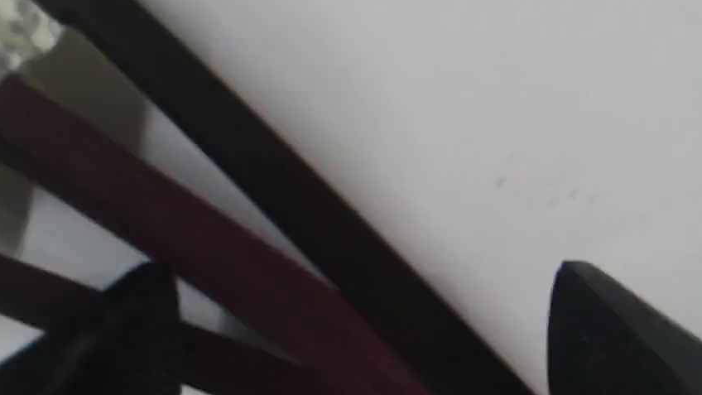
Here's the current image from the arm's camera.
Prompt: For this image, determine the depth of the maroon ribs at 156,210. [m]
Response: ~0.125 m

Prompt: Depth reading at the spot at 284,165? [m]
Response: ~0.137 m

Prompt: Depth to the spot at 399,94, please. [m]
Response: ~0.141 m

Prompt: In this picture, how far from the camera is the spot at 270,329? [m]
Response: ~0.129 m

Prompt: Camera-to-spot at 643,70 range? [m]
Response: ~0.145 m

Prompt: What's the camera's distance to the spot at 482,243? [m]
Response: ~0.142 m

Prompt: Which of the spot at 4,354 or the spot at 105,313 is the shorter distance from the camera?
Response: the spot at 105,313

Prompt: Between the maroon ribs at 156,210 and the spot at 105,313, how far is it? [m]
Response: ~0.030 m

